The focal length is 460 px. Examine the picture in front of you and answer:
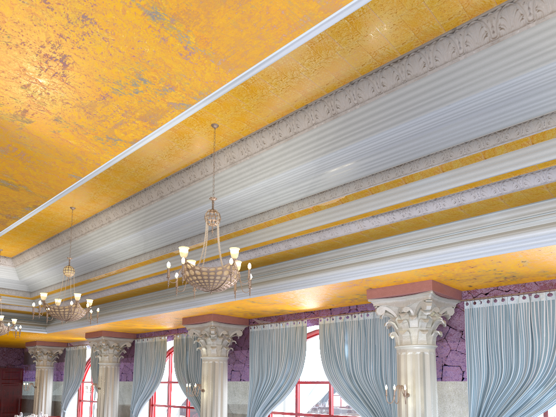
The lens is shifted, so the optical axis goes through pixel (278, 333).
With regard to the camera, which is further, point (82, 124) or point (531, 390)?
point (531, 390)

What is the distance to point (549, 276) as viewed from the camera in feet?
20.3

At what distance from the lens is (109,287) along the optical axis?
10.3m

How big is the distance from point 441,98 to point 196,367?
844cm

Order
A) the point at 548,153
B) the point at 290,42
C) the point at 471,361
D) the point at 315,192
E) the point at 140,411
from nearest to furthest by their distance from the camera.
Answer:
1. the point at 290,42
2. the point at 548,153
3. the point at 315,192
4. the point at 471,361
5. the point at 140,411

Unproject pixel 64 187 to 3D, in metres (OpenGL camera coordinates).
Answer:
(-1.59, 1.09, -3.47)

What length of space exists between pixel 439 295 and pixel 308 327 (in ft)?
10.3

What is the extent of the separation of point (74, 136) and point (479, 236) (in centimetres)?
440

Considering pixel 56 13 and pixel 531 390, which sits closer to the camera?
pixel 56 13

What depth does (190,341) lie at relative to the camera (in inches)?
461

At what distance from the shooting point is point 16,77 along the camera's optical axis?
7.32 feet

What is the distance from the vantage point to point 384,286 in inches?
272

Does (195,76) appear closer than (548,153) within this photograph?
Yes

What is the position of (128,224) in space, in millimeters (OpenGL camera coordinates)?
(-2662, 1940, -8275)

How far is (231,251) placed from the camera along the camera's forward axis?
17.1ft

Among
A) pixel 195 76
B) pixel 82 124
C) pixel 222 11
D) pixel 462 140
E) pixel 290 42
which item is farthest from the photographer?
pixel 462 140

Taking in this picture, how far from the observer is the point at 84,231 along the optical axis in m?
9.21

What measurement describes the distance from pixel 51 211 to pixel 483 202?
7368 millimetres

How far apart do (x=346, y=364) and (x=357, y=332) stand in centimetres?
61

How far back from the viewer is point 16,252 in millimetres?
11326

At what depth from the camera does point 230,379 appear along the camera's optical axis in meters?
10.7

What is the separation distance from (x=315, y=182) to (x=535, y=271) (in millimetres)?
3026

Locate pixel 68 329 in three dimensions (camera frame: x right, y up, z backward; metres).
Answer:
(-5.73, 0.12, -12.74)
